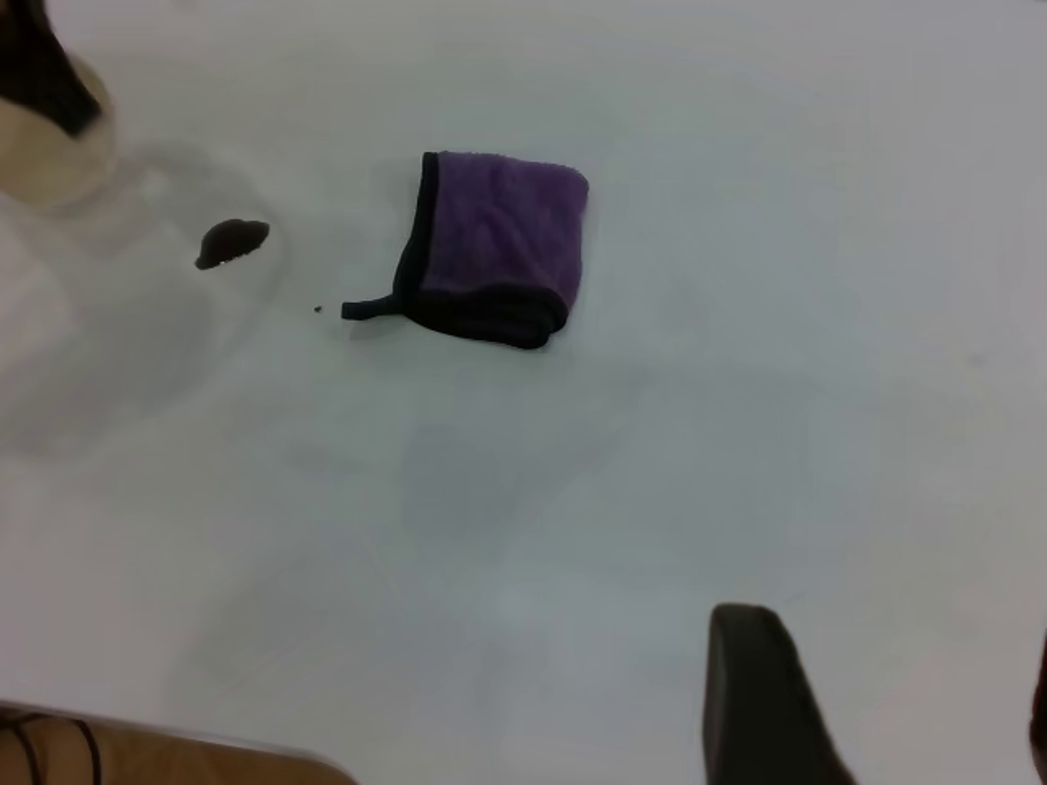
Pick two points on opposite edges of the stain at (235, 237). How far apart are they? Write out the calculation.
True size ≈ 4.4 cm
Edges: (199, 252), (268, 225)
Apparent size = √((268 - 199)² + (252 - 225)²) = 74 px
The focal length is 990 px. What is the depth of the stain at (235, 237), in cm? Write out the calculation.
Distance = focal length × true size / apparent size = 990 × 4.4 / 74 = 58.9 cm
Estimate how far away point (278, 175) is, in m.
0.638
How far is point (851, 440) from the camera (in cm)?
53.1
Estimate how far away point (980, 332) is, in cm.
56.3
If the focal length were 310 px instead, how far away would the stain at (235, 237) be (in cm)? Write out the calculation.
Distance = focal length × true size / apparent size = 310 × 4.4 / 74 = 18.4 cm
